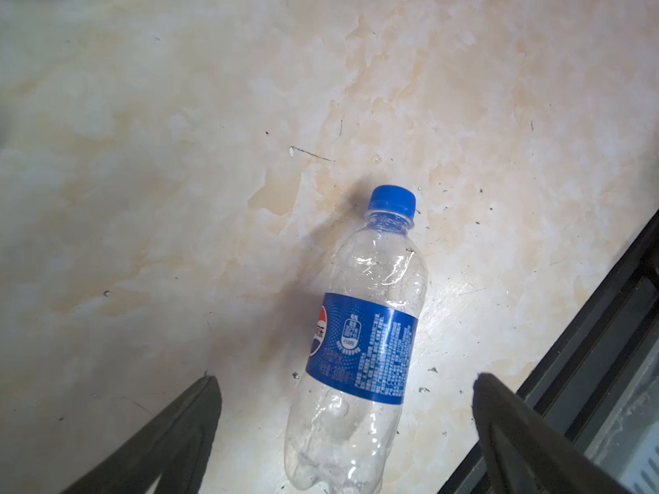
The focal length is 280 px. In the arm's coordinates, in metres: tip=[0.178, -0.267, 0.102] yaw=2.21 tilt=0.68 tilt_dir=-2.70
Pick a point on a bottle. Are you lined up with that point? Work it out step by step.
Bottle: at (346, 408)
Spot straight below the gripper: (327, 364)
Offset right in the picture ≈ 0.008 m
Offset up in the picture ≈ -0.017 m
Picture right, in the arm's axes = (cos(yaw), sin(yaw)) = (cos(2.21), sin(2.21)) = (-0.597, 0.803)
Picture up, in the arm's axes = (-sin(yaw), cos(yaw)) = (-0.803, -0.597)
Move = offset right × picture right + offset up × picture up = 0.008 × (-0.597, 0.803) + (-0.017) × (-0.803, -0.597) = (0.009, 0.017) m
Target = tip + move = (0.178, -0.267) + (0.009, 0.017) = (0.187, -0.250) m
Length of the move = √(0.009² + 0.017²) = 0.019 m
Lined up (within 0.02 m)? 0.019 < 0.02, so yes
